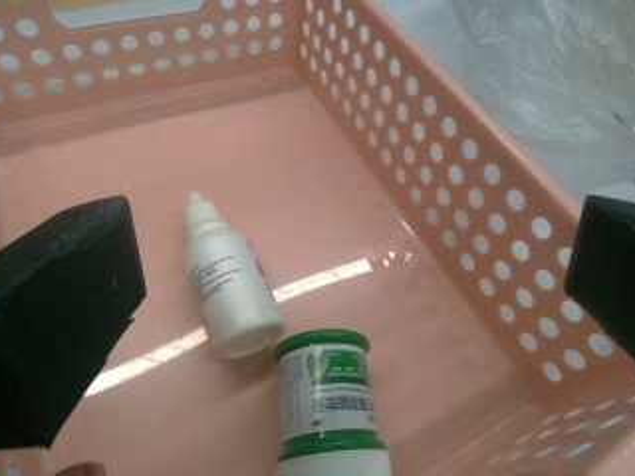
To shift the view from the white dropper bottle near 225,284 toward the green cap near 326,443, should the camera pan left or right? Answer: right
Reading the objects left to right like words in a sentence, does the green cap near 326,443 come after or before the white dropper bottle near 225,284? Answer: after
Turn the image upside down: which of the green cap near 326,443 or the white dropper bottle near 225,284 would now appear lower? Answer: the white dropper bottle
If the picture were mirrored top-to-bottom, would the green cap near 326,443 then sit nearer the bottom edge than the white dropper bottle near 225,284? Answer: no
